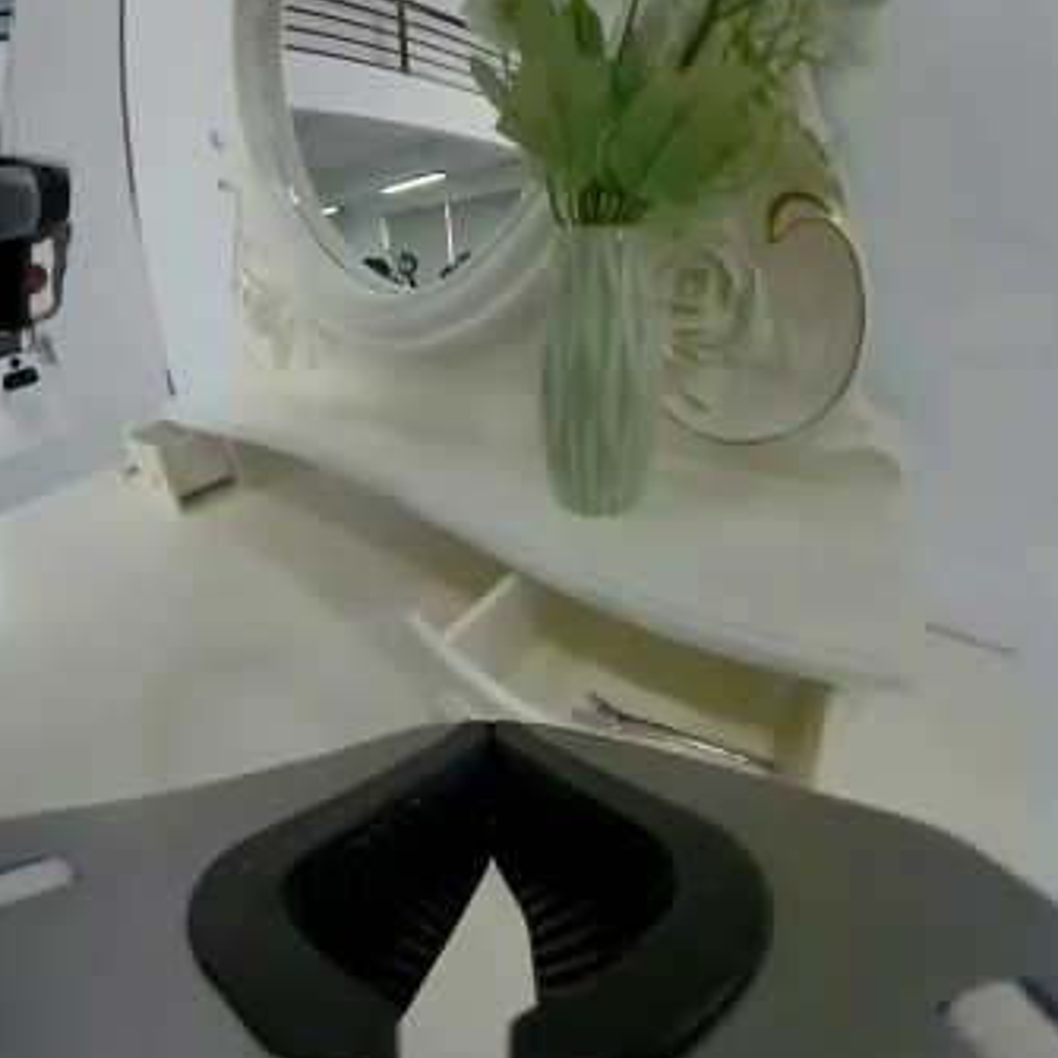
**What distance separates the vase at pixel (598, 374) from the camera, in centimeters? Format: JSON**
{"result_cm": 19.1}

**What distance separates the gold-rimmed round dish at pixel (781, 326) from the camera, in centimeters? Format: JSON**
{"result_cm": 21.2}

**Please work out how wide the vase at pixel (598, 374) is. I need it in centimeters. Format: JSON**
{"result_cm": 4.8}

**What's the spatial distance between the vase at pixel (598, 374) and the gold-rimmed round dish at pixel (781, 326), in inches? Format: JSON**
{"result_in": 4.2}

